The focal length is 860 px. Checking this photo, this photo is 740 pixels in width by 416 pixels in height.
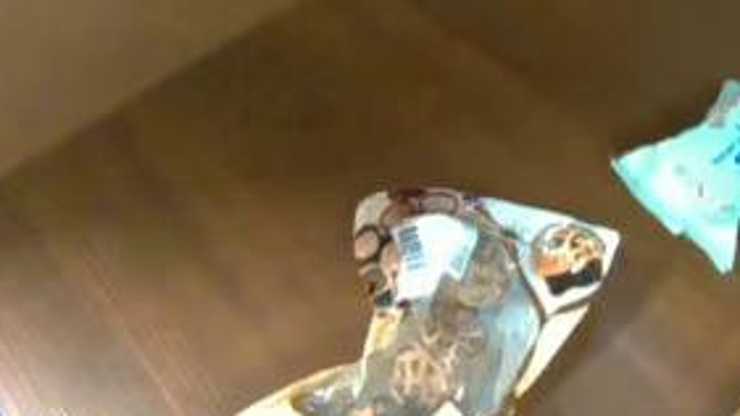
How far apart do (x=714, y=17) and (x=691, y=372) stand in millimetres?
274

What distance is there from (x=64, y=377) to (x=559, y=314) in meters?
0.254

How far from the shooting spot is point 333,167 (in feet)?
1.730

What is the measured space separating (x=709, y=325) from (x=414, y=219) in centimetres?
16.2

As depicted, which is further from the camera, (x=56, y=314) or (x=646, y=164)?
(x=56, y=314)

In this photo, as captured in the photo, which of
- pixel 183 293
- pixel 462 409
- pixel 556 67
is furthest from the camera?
pixel 556 67

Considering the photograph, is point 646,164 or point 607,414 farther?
point 646,164

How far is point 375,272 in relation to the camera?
0.431 m

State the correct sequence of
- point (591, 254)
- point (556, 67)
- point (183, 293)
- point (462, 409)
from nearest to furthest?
point (462, 409) < point (591, 254) < point (183, 293) < point (556, 67)

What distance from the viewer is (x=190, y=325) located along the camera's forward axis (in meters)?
0.473

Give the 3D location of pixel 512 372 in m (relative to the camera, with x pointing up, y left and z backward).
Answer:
(-0.078, -0.069, -0.414)

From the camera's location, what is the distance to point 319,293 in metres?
0.474

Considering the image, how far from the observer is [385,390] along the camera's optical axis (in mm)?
394

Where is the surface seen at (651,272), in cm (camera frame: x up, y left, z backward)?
(-3.5, -15.2, -45.4)

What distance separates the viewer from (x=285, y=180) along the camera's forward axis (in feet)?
1.725

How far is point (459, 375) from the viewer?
1.332ft

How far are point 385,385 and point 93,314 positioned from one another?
180 mm

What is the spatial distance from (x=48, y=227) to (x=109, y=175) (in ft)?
0.152

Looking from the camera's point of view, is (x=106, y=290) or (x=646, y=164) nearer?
(x=646, y=164)

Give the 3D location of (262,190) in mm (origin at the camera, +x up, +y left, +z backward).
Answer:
(11, 63, -522)

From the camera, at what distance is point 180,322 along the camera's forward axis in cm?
47.5

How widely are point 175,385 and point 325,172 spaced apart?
0.490ft

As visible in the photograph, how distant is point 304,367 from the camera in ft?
1.472
